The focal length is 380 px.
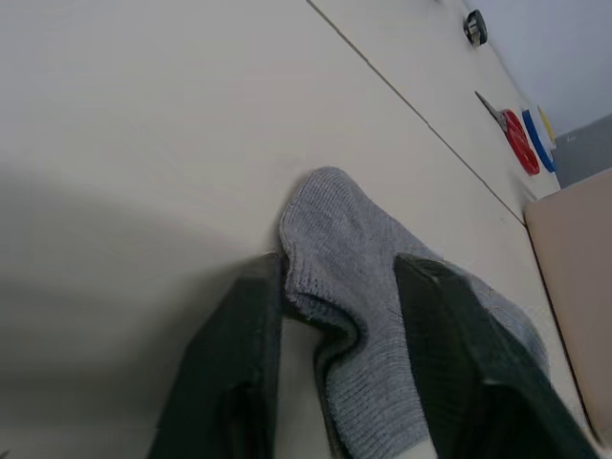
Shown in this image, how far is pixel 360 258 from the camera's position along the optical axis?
0.12m

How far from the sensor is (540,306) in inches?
12.64

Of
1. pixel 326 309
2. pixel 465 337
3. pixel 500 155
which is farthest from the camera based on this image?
pixel 500 155

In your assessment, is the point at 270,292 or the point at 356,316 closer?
the point at 270,292

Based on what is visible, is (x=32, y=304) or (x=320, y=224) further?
(x=320, y=224)

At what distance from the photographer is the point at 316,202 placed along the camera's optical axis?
120 millimetres

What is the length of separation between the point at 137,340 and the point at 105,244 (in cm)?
2.1

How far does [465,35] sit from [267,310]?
56.1 centimetres

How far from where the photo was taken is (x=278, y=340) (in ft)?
0.26

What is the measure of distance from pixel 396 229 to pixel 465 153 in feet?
0.62

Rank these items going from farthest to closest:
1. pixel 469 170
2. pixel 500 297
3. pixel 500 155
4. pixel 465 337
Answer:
pixel 500 155 > pixel 469 170 > pixel 500 297 > pixel 465 337

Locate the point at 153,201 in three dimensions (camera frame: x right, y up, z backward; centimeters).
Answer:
(-3.6, 0.6, -8.8)

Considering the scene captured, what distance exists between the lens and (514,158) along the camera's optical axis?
44.9 centimetres

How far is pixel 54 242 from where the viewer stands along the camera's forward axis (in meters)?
0.07

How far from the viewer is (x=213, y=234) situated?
97 mm

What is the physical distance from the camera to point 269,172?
122 millimetres

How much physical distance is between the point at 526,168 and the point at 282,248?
46.1 cm

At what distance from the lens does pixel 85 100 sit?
0.08 metres

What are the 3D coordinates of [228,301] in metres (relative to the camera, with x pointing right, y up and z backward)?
(-0.015, -0.014, -0.071)

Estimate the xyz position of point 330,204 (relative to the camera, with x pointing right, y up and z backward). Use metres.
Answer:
(0.008, 0.008, -0.122)

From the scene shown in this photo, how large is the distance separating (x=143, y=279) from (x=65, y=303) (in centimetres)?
1.5

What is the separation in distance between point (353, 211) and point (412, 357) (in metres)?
0.06
